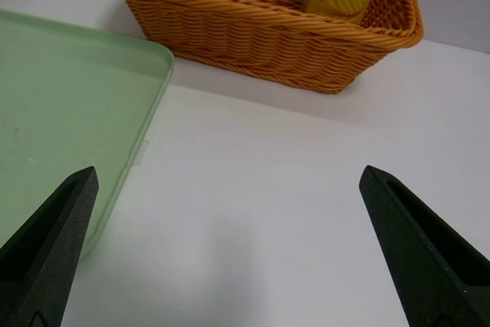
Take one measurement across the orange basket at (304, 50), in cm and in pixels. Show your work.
Real span ≈ 23.0 cm
Opposite edges: (167, 46), (410, 46)
Span in pixels = 410 − 167 = 243 px
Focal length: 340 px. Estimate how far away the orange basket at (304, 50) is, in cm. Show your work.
Distance from the camera = focal length × real span ÷ span in pixels = 340 × 23.0 ÷ 243 = 32.2 cm
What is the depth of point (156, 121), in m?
0.320
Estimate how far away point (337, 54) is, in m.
0.309
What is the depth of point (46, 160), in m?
0.280
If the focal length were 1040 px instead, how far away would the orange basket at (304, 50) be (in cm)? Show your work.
Distance from the camera = focal length × real span ÷ span in pixels = 1040 × 23.0 ÷ 243 = 98.4 cm
